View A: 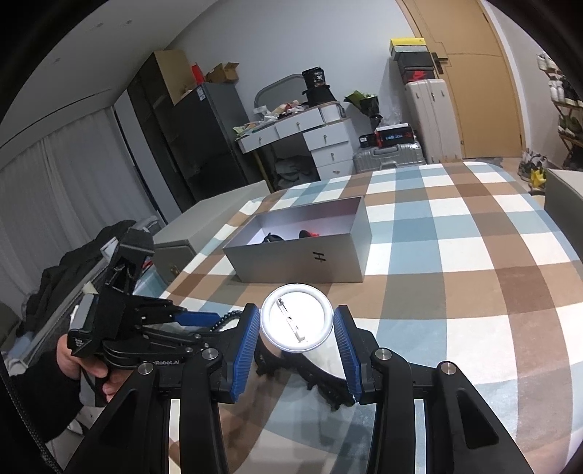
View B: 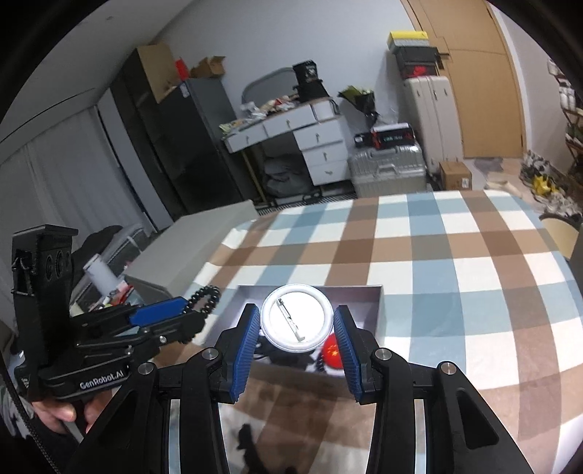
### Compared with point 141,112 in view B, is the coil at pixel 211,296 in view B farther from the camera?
No

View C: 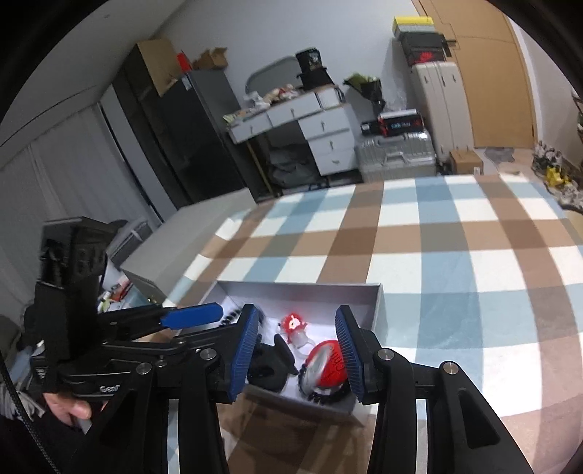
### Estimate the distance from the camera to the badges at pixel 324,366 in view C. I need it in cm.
I'd say 16.4cm.

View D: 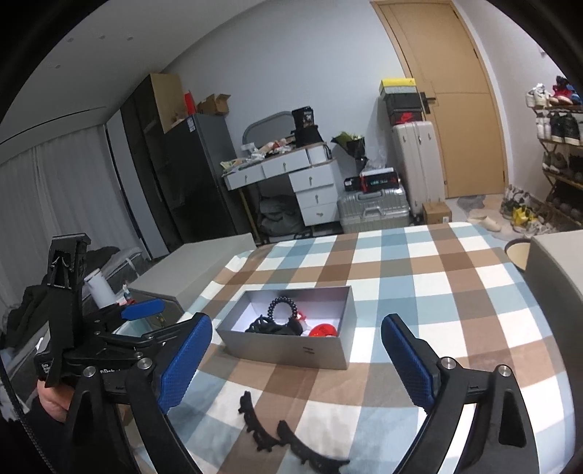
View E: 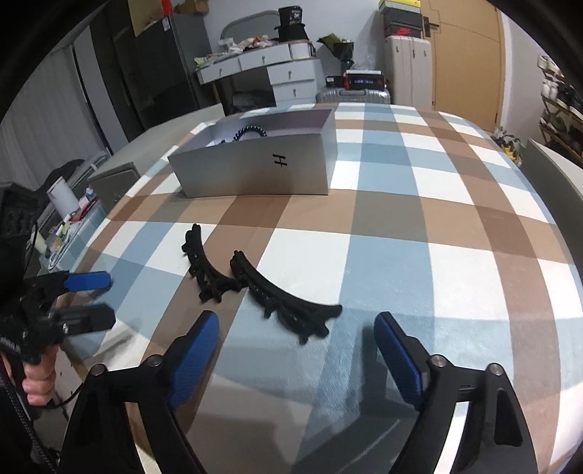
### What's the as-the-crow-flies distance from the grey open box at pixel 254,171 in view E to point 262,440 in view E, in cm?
Estimated: 21.9cm.

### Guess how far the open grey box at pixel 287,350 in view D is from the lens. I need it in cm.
The camera is 26.2cm from the open grey box at pixel 287,350 in view D.

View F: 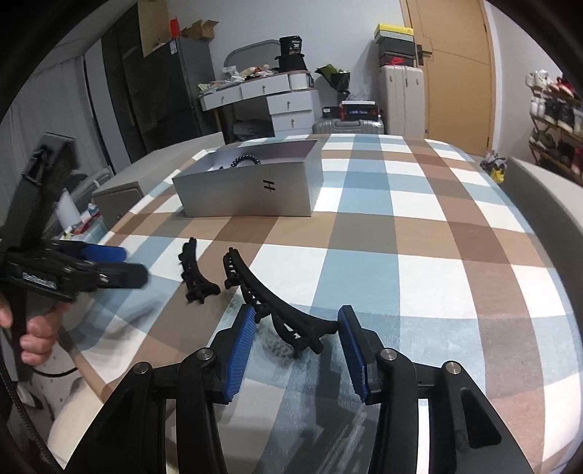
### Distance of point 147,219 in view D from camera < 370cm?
Yes

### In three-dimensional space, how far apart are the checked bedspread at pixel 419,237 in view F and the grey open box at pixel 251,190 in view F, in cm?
Around 18.4cm.

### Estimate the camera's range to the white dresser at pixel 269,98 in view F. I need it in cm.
Its depth is about 141.2cm.

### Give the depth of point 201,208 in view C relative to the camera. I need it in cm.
Close to 65.3cm.

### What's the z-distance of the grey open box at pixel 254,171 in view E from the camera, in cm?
Close to 21.0cm.

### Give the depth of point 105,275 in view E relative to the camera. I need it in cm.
Approximately 17.2cm.

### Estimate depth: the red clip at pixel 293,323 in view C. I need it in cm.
Around 21.8cm.

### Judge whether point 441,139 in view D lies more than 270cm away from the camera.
No

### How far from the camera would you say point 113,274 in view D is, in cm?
Around 125.2cm.

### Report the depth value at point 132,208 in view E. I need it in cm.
Looks like 28.9cm.

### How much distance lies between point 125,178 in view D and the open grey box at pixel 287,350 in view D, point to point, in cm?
335.2cm or so.

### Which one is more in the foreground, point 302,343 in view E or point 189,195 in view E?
Point 302,343 in view E is nearer.

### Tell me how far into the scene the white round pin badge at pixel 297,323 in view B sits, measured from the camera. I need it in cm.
Looks like 12.4cm.

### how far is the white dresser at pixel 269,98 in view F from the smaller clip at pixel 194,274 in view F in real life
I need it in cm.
It comes to 171.1cm.

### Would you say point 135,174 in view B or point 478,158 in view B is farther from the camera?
Point 135,174 in view B is more distant.

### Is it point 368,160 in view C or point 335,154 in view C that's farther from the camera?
Point 335,154 in view C lies farther out.

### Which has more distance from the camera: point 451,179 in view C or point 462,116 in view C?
Point 462,116 in view C sits farther back.

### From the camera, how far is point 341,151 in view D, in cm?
Point 341,151 in view D sits about 185.5cm away.

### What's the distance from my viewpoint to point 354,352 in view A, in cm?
8.0cm or so.

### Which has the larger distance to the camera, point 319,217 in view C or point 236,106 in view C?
Point 236,106 in view C.

